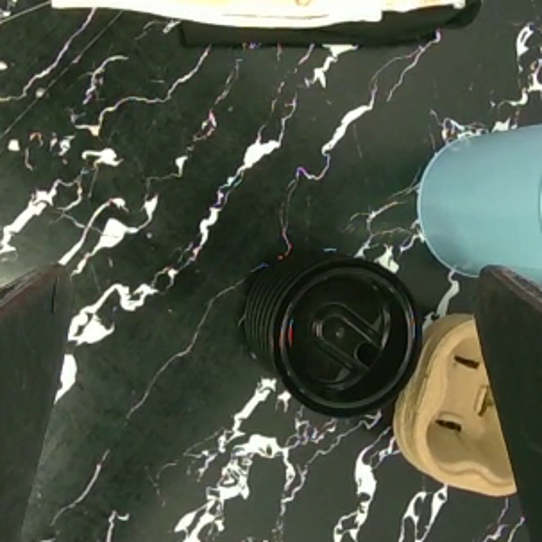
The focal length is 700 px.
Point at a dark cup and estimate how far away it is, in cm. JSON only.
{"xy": [333, 326], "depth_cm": 41.0}
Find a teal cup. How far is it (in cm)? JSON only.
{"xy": [496, 192], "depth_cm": 42.6}
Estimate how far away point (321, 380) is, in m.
0.41
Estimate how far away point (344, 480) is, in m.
0.49
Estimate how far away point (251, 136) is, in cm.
47.3
